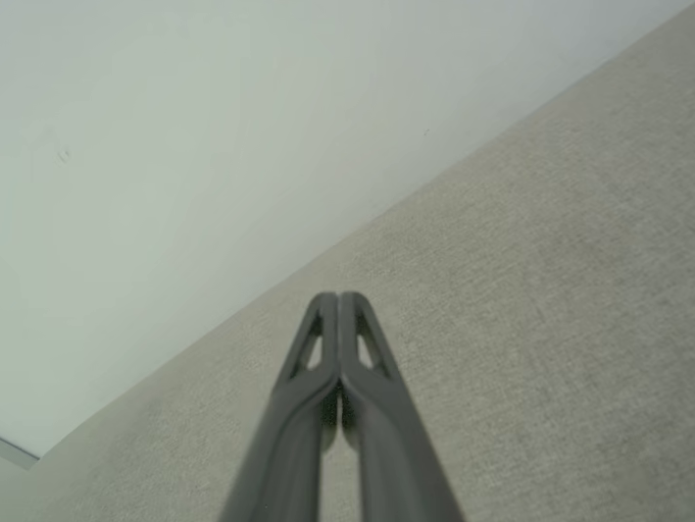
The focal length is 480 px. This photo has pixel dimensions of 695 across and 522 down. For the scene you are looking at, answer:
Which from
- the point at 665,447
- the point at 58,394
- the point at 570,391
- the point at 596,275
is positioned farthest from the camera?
the point at 58,394

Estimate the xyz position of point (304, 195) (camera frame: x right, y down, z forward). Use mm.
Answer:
(-58, -87, 645)

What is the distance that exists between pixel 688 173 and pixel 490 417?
0.520 feet

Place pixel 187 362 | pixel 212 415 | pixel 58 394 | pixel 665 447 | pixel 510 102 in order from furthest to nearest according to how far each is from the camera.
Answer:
1. pixel 58 394
2. pixel 510 102
3. pixel 187 362
4. pixel 212 415
5. pixel 665 447

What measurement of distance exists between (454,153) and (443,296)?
0.362 meters

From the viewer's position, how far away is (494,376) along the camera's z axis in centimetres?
23.0

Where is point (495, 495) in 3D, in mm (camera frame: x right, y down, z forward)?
(59, 94, 190)

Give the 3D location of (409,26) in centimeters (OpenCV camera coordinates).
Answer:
(6.8, -26.0, 54.5)

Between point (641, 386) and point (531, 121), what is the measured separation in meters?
0.270

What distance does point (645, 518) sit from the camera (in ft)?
0.509

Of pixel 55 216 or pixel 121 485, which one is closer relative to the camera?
pixel 121 485

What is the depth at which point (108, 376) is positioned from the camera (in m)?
0.825

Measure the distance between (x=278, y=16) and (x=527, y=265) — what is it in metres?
0.422

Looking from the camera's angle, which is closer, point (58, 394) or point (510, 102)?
point (510, 102)

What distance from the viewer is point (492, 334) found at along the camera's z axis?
25.0cm

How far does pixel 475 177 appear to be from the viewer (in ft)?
1.268

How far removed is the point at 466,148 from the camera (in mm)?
613

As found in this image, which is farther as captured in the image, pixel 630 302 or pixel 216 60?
pixel 216 60

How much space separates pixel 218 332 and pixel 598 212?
0.387 metres

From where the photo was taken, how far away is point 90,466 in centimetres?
47.8

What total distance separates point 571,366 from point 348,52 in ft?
1.508

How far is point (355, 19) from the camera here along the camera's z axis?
54.0 cm

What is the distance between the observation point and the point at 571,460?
18.1 cm
